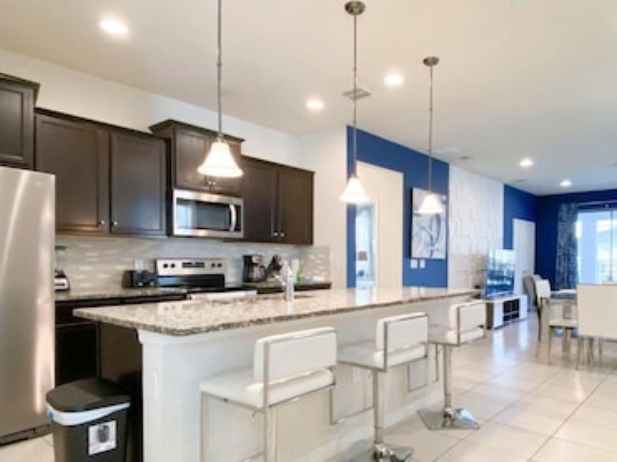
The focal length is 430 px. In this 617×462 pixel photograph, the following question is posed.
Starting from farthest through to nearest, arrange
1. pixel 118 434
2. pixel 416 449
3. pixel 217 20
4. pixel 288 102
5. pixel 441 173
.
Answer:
1. pixel 441 173
2. pixel 288 102
3. pixel 217 20
4. pixel 416 449
5. pixel 118 434

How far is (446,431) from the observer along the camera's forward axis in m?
2.81

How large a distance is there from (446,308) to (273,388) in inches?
93.0

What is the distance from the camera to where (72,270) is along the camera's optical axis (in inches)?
155

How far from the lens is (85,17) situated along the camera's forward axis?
10.1ft

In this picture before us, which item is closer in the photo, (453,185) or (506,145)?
(506,145)

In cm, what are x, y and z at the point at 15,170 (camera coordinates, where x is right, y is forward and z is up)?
(-179, 301, 35)

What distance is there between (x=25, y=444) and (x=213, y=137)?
9.63 ft

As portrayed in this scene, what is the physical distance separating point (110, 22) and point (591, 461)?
408cm

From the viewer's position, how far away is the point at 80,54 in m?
3.63

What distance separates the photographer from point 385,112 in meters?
4.64

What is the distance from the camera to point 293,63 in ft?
11.8

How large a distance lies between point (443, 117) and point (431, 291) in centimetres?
224

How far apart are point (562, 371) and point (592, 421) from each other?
1.50 meters

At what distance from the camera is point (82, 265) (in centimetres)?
398

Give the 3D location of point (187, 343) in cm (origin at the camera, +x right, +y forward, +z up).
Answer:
(-50, 191, -49)

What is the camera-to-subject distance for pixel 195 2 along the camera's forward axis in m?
2.82

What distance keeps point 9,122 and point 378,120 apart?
3295mm

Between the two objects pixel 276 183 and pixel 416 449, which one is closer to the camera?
pixel 416 449

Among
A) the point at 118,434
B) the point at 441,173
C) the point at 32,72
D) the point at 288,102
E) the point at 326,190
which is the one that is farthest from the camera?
the point at 441,173

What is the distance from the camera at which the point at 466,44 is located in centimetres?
312

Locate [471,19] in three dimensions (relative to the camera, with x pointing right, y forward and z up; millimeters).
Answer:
(1068, 2788, 1347)

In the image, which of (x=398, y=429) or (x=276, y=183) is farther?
(x=276, y=183)
